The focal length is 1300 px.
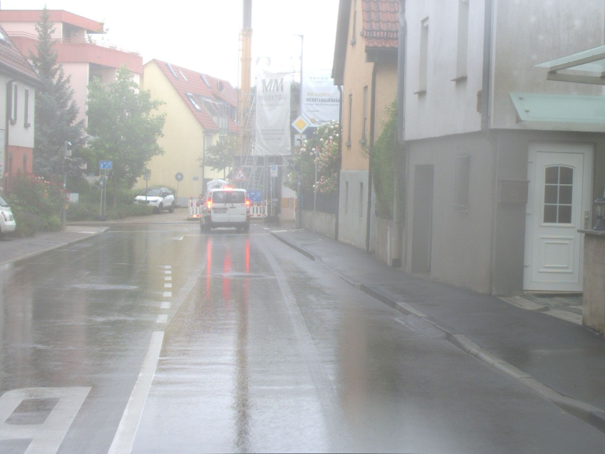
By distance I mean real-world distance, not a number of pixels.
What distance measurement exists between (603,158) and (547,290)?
199cm

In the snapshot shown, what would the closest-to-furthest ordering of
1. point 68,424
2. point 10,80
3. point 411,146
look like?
point 68,424, point 411,146, point 10,80

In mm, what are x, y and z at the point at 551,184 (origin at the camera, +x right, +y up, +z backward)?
(3478, 588, -18121)

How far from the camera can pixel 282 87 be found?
232ft

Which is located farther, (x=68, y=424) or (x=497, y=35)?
(x=497, y=35)

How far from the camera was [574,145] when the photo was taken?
59.4 ft

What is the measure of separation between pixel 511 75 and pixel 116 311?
2213 inches

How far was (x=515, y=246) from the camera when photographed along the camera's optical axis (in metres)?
18.0

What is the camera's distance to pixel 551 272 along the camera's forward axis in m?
18.2

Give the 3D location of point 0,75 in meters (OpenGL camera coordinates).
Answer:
(-10.98, 5.46, -47.05)

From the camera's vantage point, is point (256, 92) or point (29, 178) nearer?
point (29, 178)

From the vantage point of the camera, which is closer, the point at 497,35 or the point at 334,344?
the point at 497,35

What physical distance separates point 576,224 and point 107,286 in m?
55.9

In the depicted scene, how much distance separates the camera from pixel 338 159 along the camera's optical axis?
4267cm

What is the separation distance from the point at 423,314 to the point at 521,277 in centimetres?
260

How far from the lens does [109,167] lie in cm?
7178

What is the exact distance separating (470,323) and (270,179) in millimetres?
56749

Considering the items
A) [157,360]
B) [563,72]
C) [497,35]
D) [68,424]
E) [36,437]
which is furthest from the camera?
[497,35]

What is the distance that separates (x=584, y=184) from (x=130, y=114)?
193 ft

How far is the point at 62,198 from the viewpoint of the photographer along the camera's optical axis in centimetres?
5175

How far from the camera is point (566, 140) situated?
18027mm

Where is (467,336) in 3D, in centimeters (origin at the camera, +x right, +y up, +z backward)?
(173, -114, -1355)

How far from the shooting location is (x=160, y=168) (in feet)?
258
